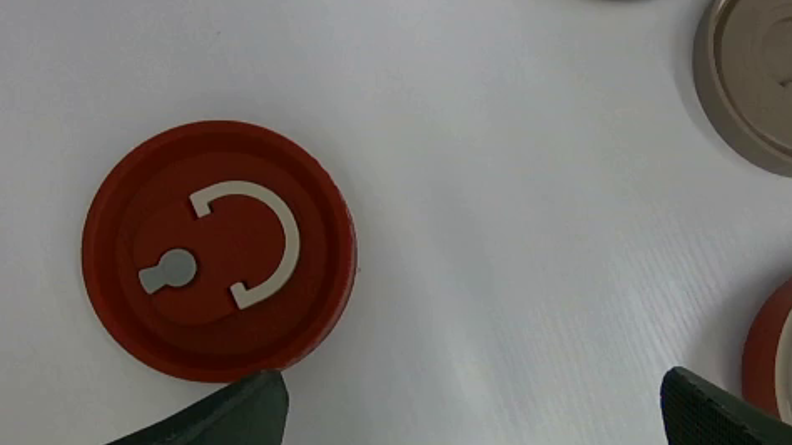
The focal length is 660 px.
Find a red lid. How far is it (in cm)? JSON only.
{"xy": [223, 251], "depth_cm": 28.0}
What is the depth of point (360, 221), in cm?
30.2
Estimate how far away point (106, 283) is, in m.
0.273
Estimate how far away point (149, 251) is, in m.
0.278
